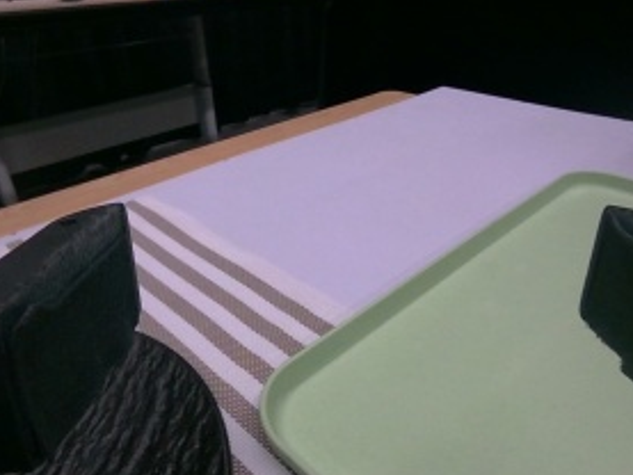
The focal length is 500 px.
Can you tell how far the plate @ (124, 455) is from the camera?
19.0 centimetres, roughly.
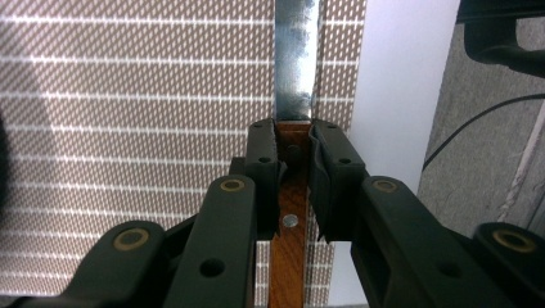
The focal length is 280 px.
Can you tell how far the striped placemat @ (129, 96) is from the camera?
10.0 centimetres, roughly.
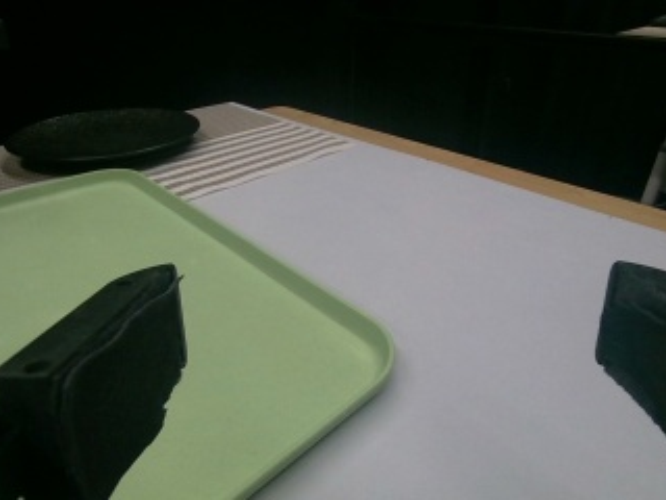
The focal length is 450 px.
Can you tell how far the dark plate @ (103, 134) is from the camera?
55.6 centimetres, roughly.
